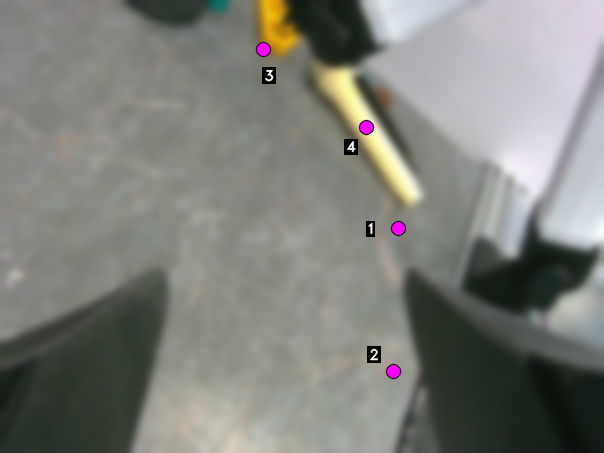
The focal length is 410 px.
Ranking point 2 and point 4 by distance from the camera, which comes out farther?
point 4
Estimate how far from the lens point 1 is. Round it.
0.51 meters
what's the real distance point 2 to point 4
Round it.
0.30 meters
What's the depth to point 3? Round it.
0.56 meters
